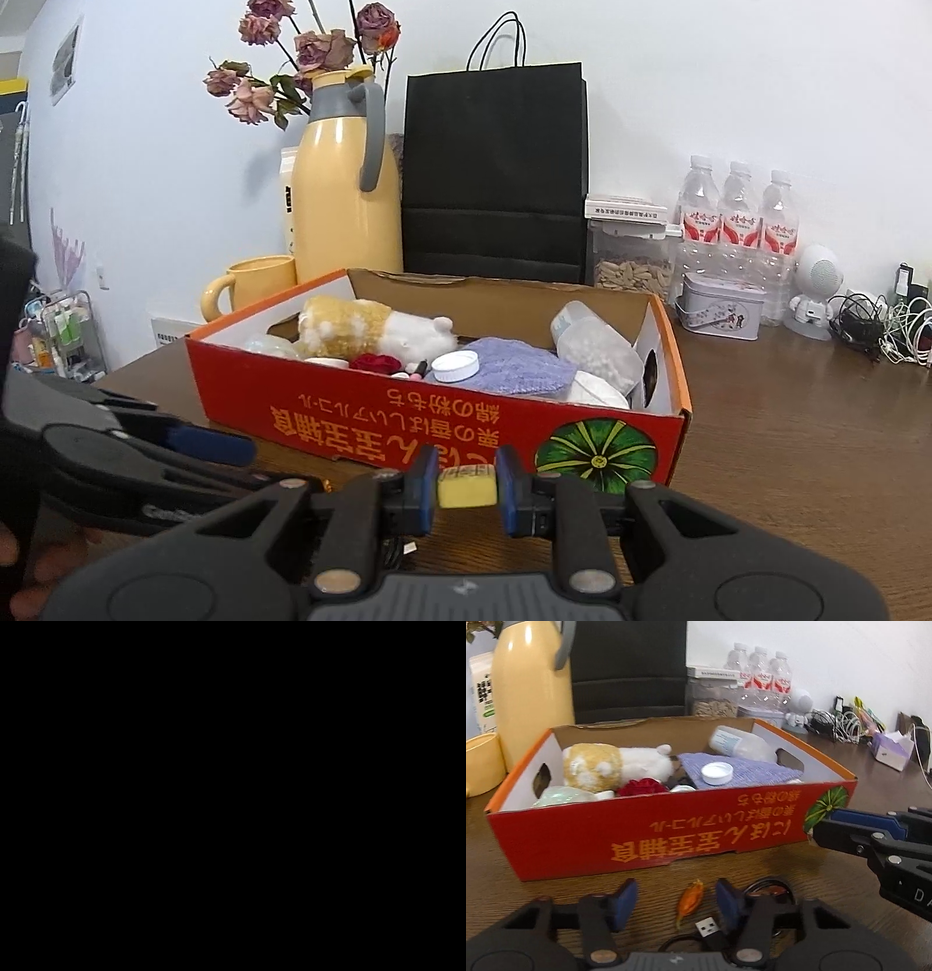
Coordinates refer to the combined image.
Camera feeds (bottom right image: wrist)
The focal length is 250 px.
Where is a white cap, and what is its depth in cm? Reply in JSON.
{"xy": [717, 773], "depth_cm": 22.9}
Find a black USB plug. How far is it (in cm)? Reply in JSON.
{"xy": [708, 928], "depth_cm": 14.6}
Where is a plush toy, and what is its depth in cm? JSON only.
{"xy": [612, 765], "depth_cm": 22.5}
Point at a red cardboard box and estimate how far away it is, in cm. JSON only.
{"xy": [646, 829], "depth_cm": 17.2}
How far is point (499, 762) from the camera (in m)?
0.315
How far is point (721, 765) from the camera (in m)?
0.238
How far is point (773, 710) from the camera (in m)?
0.532
